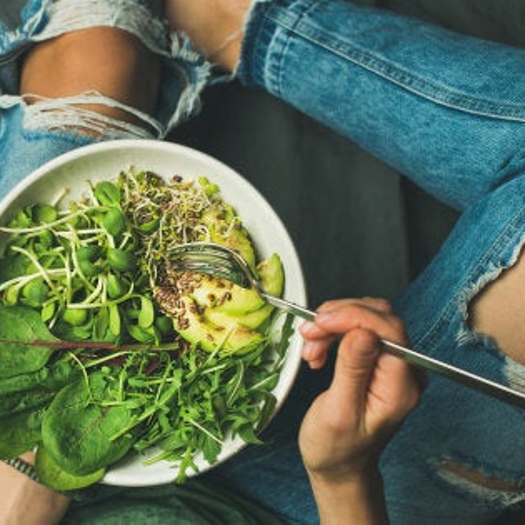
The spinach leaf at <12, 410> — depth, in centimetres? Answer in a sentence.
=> The camera sees the spinach leaf at <12, 410> at a depth of 62.1 cm.
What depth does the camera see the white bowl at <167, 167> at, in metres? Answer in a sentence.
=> The white bowl at <167, 167> sits 0.656 m from the camera.
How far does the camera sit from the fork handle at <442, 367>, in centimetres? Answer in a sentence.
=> Along the camera's viewing axis, the fork handle at <442, 367> is 52.5 cm out.
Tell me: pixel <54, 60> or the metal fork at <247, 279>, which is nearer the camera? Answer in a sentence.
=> Between pixel <54, 60> and the metal fork at <247, 279>, the lens is nearest to the metal fork at <247, 279>.
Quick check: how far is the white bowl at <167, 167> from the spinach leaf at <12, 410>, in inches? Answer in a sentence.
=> The straight-line distance between the white bowl at <167, 167> and the spinach leaf at <12, 410> is 6.1 in.
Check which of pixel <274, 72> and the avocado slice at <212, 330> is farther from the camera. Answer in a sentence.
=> Checking pixel <274, 72> against the avocado slice at <212, 330>, the farther from the camera turns out to be pixel <274, 72>.
